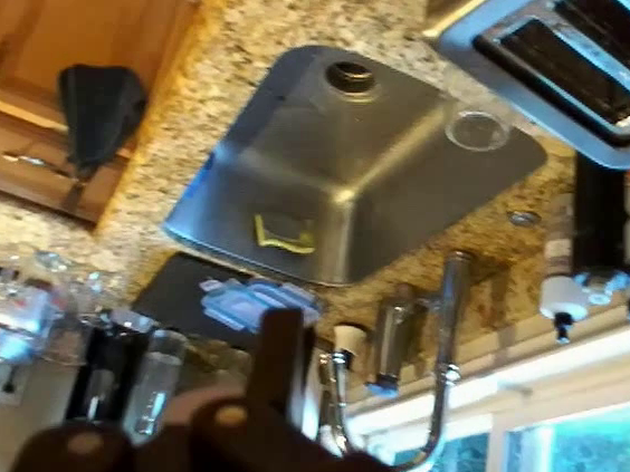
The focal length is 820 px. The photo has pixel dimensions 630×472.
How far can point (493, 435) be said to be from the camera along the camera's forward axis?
4.484ft

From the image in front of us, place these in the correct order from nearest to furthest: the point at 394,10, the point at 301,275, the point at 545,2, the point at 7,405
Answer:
the point at 545,2 → the point at 394,10 → the point at 301,275 → the point at 7,405

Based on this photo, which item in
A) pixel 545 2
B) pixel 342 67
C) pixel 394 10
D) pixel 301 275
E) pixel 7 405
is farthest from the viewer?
pixel 7 405

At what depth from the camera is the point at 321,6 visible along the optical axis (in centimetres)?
92.8

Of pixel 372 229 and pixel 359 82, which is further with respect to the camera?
pixel 372 229

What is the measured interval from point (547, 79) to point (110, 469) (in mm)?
629

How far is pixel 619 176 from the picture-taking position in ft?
3.12

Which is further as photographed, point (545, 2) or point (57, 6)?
point (57, 6)

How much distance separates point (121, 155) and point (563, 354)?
39.59 inches

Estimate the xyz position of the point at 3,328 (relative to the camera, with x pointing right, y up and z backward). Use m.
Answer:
(-0.680, -0.206, -1.851)

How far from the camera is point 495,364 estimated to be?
52.42 inches

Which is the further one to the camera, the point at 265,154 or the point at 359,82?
the point at 265,154

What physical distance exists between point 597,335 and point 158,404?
113.0 centimetres

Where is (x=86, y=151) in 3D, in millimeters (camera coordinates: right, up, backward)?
(-454, 168, -1691)

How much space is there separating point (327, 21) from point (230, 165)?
761 millimetres

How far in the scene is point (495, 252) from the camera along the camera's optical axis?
4.521 feet

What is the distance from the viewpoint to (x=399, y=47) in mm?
964

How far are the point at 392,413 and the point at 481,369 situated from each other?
0.29 meters

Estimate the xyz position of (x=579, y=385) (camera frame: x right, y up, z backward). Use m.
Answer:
(0.406, -0.230, -1.223)

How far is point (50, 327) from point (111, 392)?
0.665ft

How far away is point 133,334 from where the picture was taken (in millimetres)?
1999

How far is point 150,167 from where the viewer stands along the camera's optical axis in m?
1.34

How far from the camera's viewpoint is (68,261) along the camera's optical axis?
69.78 inches
